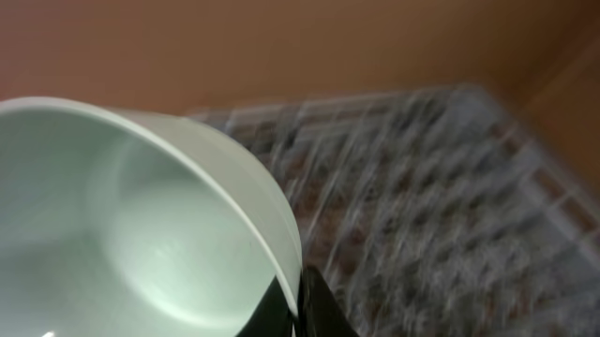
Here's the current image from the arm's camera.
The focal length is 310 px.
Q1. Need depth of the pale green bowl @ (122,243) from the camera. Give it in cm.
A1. 12.2cm

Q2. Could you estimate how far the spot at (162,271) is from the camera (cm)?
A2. 12.4cm

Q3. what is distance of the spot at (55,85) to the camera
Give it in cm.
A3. 27.8cm

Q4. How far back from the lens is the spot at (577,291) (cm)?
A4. 38.3cm

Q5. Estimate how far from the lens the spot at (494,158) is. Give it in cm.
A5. 48.6cm

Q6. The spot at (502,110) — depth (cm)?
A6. 48.5cm

